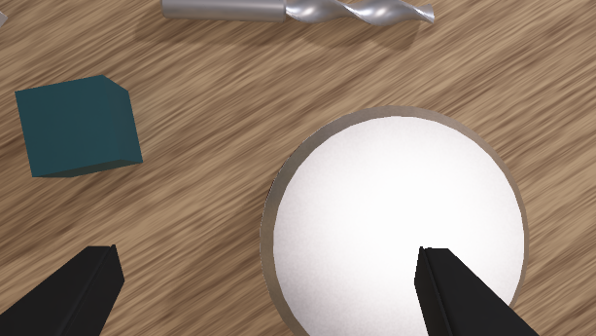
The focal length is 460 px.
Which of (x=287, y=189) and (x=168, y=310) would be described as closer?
(x=287, y=189)

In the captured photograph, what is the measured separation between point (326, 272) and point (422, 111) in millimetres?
57

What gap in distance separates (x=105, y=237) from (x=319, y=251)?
82 mm

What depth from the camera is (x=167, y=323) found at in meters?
0.17

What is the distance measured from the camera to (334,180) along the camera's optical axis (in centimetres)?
13.9

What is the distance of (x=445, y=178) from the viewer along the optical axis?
0.14 m

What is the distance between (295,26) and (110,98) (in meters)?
0.07

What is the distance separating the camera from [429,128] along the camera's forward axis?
0.14 meters

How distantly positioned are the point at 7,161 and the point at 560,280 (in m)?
0.21

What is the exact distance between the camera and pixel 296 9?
0.17 metres

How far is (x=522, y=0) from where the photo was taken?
0.18 meters

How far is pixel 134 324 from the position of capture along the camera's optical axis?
16.8 cm

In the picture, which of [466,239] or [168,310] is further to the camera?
[168,310]

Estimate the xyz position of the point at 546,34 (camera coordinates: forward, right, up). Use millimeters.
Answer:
(181, 97, 52)

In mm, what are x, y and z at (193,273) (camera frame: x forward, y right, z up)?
(170, -38, -39)

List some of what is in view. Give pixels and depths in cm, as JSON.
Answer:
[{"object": "can", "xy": [378, 221], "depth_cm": 13.9}, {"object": "block", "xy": [78, 128], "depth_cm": 14.2}]

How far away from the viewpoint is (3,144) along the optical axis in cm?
16.7
